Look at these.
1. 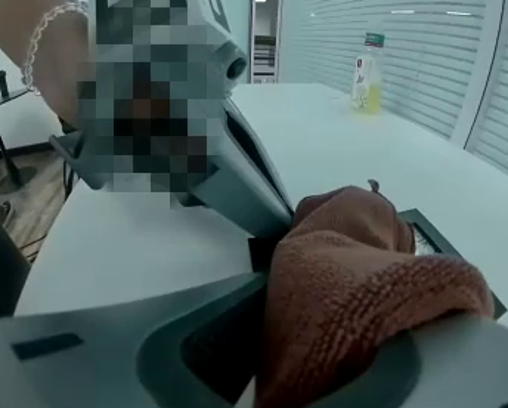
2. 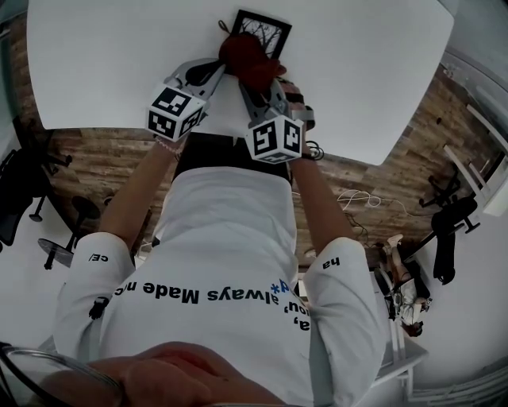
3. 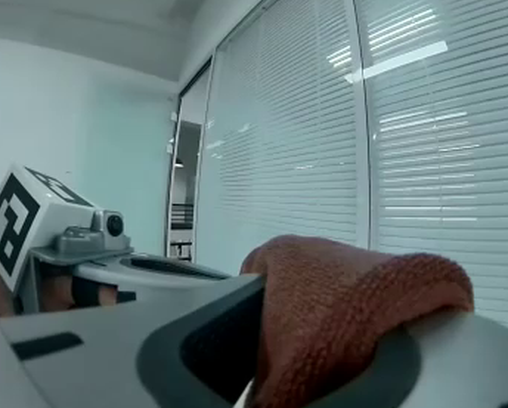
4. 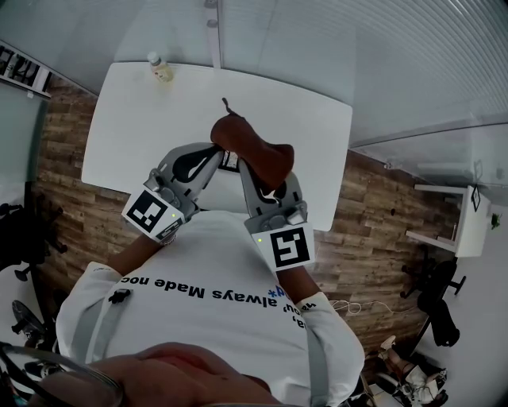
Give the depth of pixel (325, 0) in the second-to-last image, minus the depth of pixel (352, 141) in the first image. 24.1 cm
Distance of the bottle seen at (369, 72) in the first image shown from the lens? Roughly 38.6 cm
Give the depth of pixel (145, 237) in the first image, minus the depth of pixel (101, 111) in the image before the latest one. -145.9 cm
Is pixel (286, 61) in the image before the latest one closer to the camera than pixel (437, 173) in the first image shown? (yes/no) No
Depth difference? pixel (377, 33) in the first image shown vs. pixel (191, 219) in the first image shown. Roughly 11.2 cm
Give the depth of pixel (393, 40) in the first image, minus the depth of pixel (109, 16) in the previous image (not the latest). -110.3 cm
